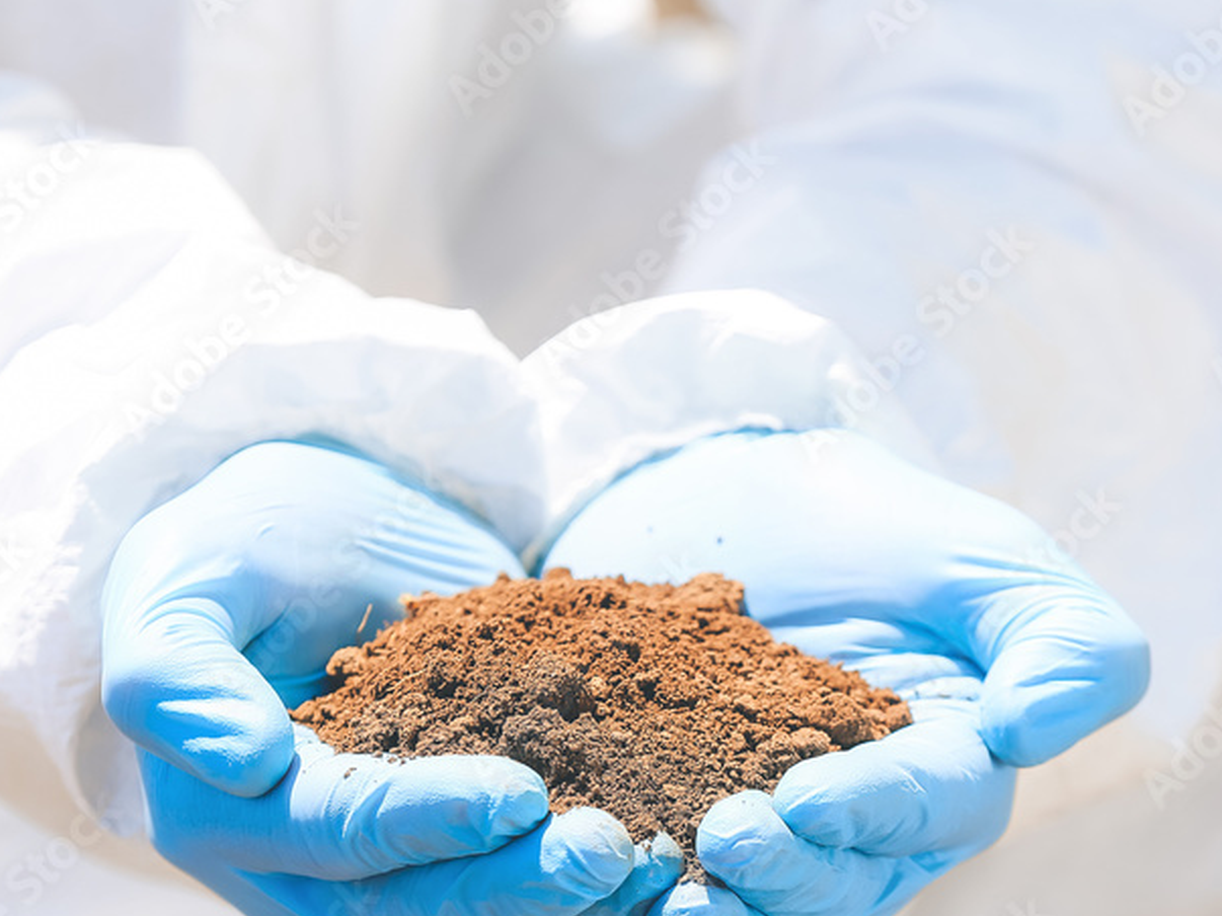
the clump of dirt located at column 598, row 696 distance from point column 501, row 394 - 8.3 cm
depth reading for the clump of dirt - 41.4 cm
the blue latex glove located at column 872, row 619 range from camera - 46.1 cm
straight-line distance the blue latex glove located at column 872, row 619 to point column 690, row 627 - 4.7 cm
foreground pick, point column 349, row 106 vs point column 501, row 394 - point column 501, row 394
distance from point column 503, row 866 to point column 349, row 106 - 24.1 cm
